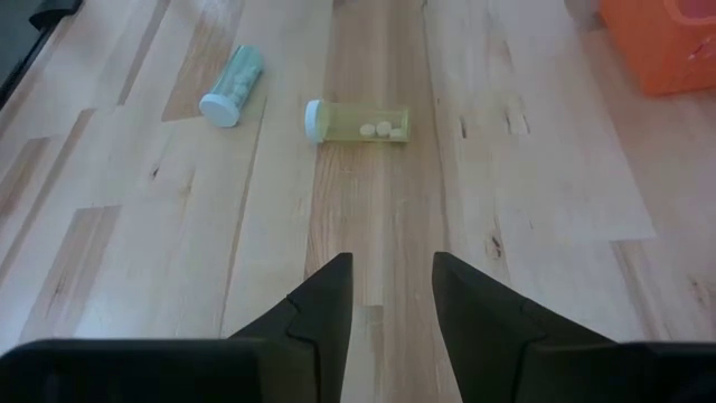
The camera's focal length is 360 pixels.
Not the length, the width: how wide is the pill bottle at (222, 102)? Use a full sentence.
The true width of the pill bottle at (222, 102) is 2.4 cm.
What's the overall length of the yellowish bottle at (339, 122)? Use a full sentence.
In real life, the yellowish bottle at (339, 122) is about 6.5 cm long.
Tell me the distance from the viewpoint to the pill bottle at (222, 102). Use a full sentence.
Measured from the camera, the pill bottle at (222, 102) is 24.6 cm away.
